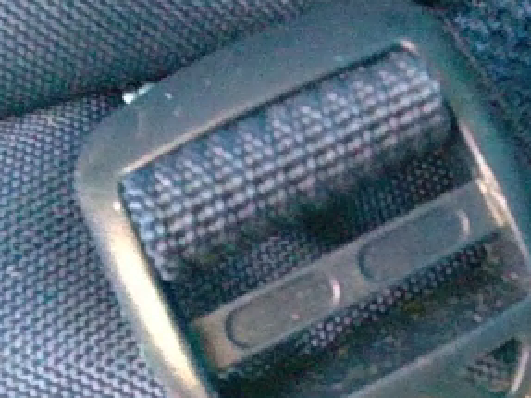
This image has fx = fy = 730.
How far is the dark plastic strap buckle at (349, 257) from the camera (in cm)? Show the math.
Actual size: about 4.0 cm
Endpoints: (147, 352), (530, 174)
Size in pixels = sqrt((530 - 147)^2 + (352 - 174)^2) = 422 px
Depth = focal length * actual size / size in pixels = 730 * 4.0 / 422 = 6.9 cm
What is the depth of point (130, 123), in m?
0.068
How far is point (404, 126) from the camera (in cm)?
6.8
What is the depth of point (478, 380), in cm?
7.2
